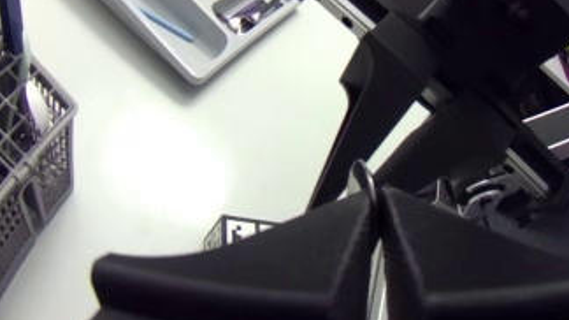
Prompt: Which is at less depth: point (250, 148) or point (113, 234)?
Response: point (113, 234)

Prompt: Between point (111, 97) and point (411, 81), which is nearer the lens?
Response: point (411, 81)

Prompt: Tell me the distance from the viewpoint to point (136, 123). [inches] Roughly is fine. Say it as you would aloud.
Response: fifteen inches

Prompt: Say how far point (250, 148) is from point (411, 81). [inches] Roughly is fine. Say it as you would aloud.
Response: twelve inches

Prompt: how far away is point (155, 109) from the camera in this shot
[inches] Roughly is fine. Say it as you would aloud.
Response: sixteen inches

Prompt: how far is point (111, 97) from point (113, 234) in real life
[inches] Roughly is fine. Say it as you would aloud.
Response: six inches

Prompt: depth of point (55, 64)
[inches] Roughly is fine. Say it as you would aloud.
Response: fifteen inches

